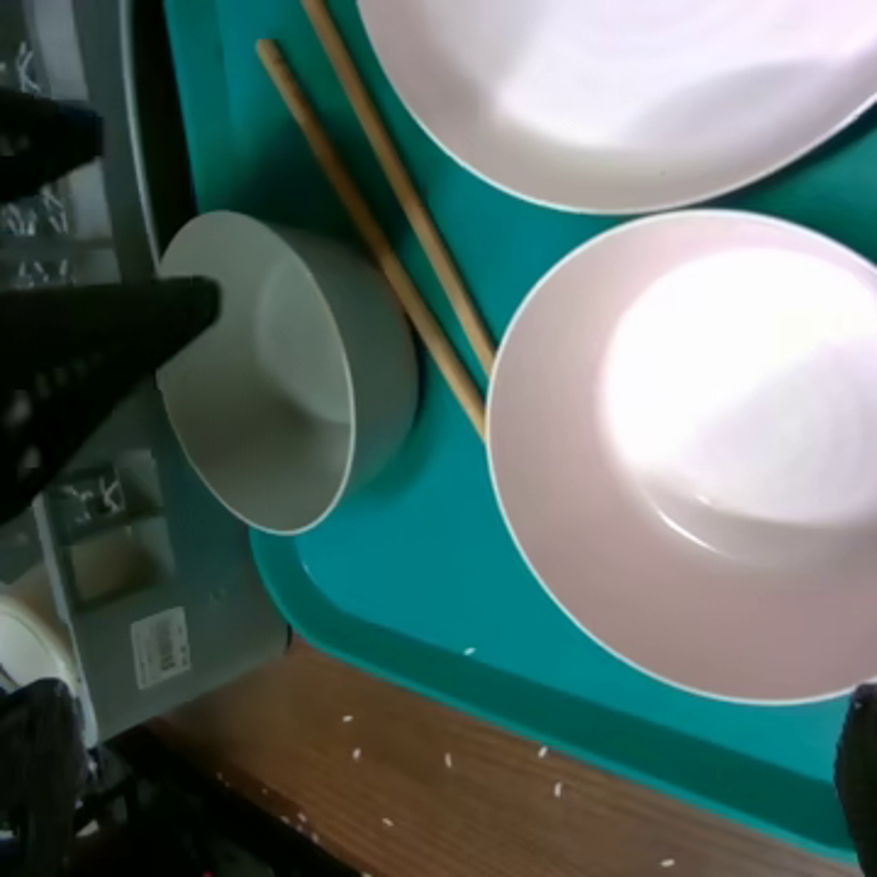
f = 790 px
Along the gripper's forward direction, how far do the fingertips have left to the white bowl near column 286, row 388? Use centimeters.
24.9 cm
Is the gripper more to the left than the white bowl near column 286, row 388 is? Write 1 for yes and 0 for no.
0
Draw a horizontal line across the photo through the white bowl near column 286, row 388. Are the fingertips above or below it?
below
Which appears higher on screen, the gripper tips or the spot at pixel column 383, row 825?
the gripper tips
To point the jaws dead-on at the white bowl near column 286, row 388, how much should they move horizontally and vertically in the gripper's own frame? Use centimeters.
7.6 cm to the left / 5.3 cm down
